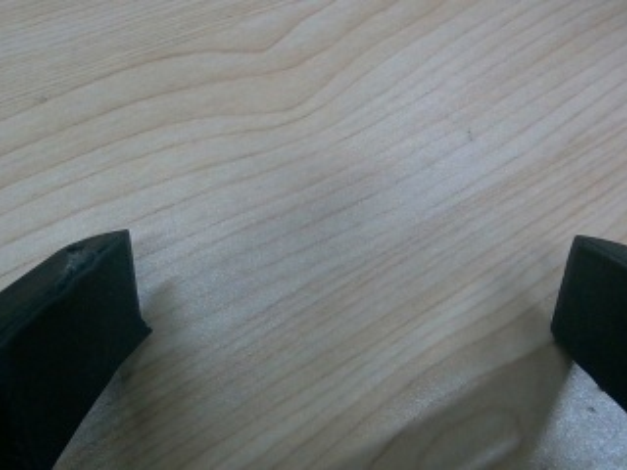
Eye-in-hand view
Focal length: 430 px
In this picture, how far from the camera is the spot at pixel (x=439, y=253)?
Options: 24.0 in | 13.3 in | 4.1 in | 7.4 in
4.1 in
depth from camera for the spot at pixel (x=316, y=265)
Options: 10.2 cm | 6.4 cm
10.2 cm
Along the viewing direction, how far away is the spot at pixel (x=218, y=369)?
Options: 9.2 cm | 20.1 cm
9.2 cm
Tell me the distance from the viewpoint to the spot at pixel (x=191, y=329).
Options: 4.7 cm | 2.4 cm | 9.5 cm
9.5 cm
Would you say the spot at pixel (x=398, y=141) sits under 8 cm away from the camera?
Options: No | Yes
No
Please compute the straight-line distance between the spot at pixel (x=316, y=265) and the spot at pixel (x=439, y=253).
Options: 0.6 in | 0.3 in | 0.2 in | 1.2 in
1.2 in
